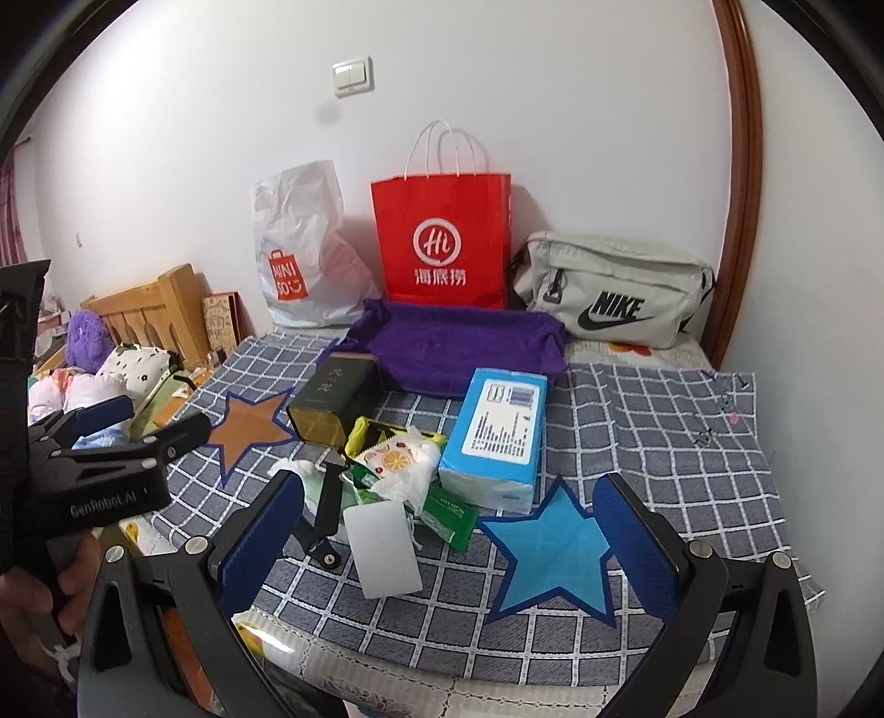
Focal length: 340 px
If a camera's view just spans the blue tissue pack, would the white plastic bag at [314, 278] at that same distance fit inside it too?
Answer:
no
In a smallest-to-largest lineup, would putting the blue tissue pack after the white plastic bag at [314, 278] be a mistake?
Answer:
yes
